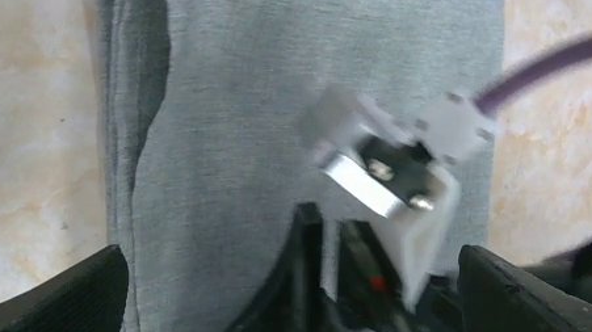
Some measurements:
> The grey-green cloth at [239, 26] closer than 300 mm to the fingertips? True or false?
True.
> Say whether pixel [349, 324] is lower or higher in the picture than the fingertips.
Lower.
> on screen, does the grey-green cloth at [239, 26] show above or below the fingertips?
Above.
